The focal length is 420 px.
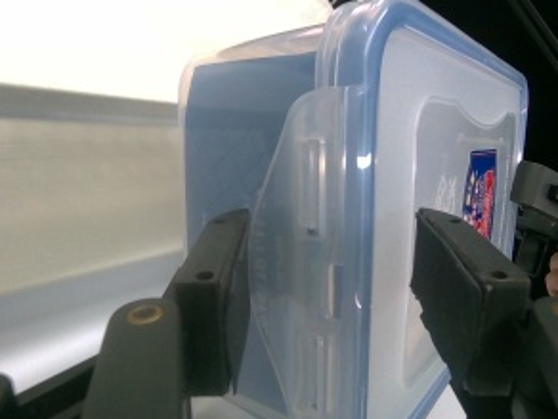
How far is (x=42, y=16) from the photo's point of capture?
36.8 centimetres

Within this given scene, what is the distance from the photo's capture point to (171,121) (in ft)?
1.412

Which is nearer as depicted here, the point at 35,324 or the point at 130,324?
the point at 130,324

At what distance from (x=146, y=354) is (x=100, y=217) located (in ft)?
0.951

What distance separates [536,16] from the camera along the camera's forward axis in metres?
1.021

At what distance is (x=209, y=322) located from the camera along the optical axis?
0.247 feet

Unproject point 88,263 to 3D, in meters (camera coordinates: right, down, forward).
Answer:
(-0.137, 0.039, 0.303)

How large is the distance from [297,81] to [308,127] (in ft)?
0.067

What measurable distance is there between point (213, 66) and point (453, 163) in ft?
0.366

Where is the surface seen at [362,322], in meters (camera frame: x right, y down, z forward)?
(0.020, 0.027, 0.099)

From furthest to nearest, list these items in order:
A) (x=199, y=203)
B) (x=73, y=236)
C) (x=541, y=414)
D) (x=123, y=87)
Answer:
(x=123, y=87) → (x=73, y=236) → (x=199, y=203) → (x=541, y=414)

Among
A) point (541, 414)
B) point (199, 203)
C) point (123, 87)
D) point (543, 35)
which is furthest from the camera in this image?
point (543, 35)

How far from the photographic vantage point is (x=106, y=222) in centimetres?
32.7

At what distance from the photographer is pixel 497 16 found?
1067 millimetres

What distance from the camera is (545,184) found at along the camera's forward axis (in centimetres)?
21.7

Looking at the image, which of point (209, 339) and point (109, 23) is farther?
point (109, 23)

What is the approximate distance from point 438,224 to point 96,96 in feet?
1.186

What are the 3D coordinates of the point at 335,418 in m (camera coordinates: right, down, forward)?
(0.015, 0.056, 0.109)

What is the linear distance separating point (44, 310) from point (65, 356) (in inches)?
1.33

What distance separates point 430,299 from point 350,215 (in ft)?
0.090

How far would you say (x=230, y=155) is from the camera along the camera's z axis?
0.147 meters

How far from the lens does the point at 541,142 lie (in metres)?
1.061
